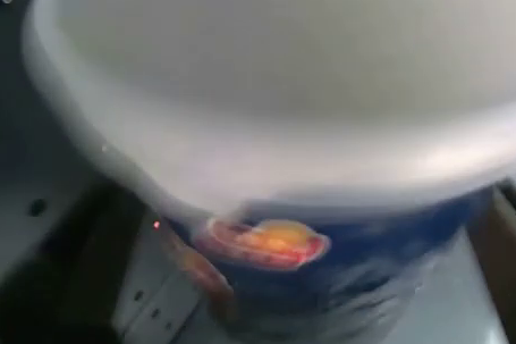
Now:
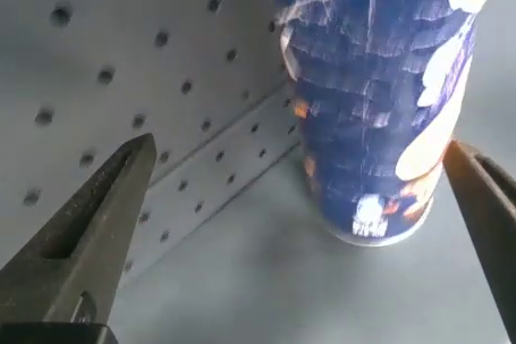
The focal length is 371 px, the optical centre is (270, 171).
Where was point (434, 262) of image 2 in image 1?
out of view
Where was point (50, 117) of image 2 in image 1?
out of view
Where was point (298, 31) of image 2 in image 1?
moved
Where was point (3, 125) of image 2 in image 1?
out of view
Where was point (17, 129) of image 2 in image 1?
out of view
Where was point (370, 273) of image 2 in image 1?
out of view
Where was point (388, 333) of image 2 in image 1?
out of view
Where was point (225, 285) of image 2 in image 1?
out of view
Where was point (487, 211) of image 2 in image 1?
on the gripper
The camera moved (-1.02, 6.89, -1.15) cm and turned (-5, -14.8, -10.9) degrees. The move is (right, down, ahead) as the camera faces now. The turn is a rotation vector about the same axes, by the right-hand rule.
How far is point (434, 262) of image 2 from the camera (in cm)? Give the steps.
Same point in image 1: out of view, so can't triangulate
Depth ≈ 18.9 cm
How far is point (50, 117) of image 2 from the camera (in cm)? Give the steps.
Same point in image 1: out of view, so can't triangulate
Depth ≈ 12.8 cm
